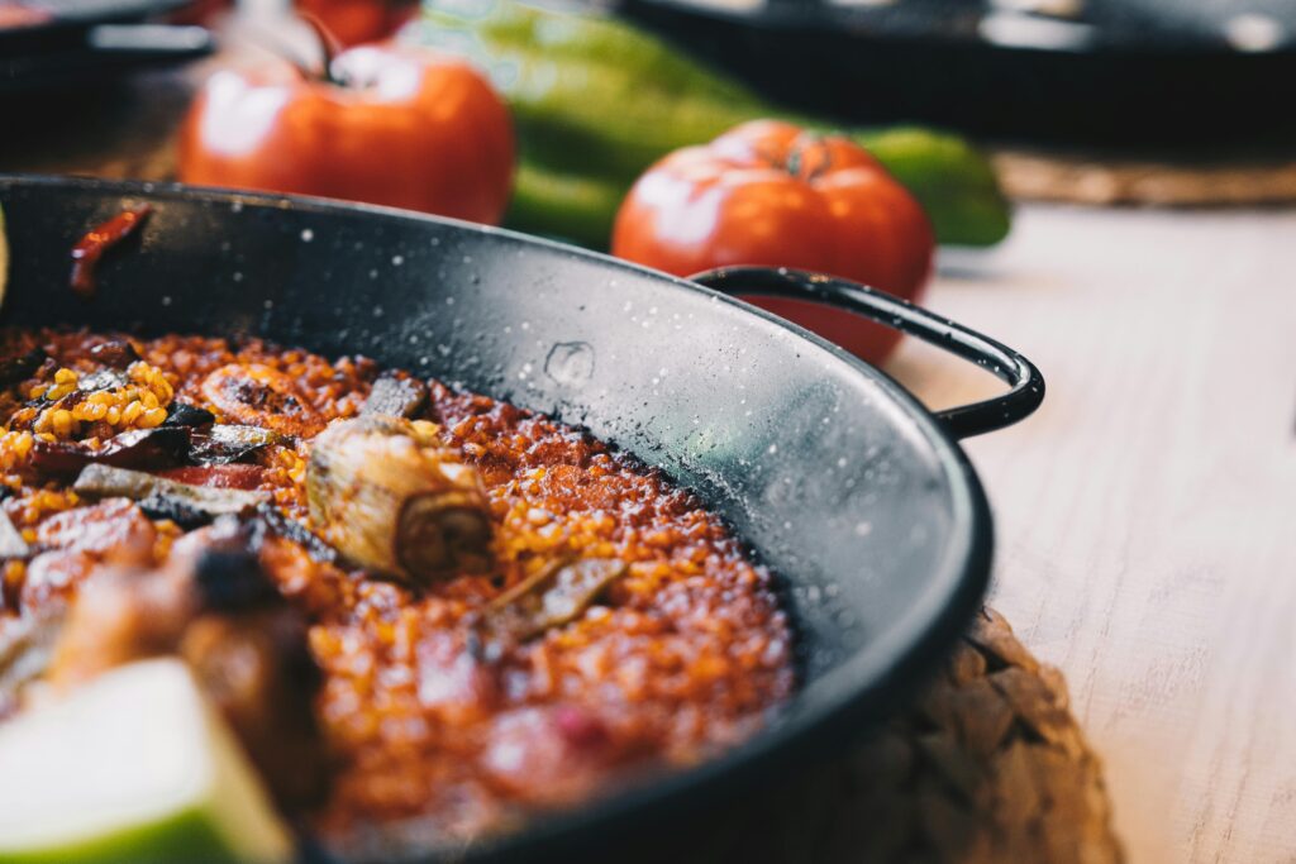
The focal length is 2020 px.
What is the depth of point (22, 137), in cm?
60.6
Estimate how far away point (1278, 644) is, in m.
0.437
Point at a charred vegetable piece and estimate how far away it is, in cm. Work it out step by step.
Location: (163, 488)
Endpoints: (77, 478), (267, 499)
Size in pixels = sqrt((267 - 77)^2 + (499 - 478)^2) = 191 px
Actual size: about 3.5 cm
Depth = focal length * actual size / size in pixels = 2020 * 3.5 / 191 = 37.0 cm
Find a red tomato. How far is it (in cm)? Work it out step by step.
Location: (357, 133)
Endpoints: (185, 123), (511, 142)
Size in pixels = sqrt((511 - 185)^2 + (142 - 123)^2) = 327 px
Actual size: about 9.3 cm
Depth = focal length * actual size / size in pixels = 2020 * 9.3 / 327 = 57.4 cm
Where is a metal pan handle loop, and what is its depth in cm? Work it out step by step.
Location: (905, 324)
Endpoints: (695, 275), (1042, 399)
Size in pixels = sqrt((1042 - 695)^2 + (399 - 275)^2) = 368 px
Actual size: about 6.9 cm
Depth = focal length * actual size / size in pixels = 2020 * 6.9 / 368 = 37.9 cm
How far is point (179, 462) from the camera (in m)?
0.387
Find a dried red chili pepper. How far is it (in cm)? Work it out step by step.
Location: (101, 246)
Endpoints: (72, 289), (142, 204)
Size in pixels = sqrt((142 - 72)^2 + (289 - 204)^2) = 110 px
Actual size: about 2.4 cm
Depth = focal length * actual size / size in pixels = 2020 * 2.4 / 110 = 44.1 cm
